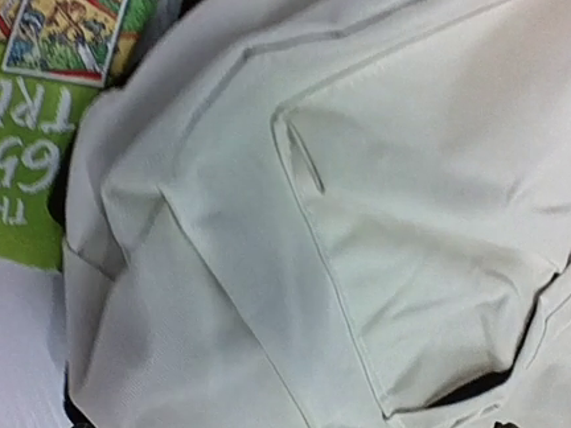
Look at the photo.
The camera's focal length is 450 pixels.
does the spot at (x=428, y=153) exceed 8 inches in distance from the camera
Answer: nope
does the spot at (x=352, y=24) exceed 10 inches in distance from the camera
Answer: nope
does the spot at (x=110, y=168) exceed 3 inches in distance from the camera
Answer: yep
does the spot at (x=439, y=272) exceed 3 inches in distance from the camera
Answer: yep
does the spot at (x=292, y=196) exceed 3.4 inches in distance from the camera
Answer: yep
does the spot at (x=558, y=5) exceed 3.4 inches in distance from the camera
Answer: yep
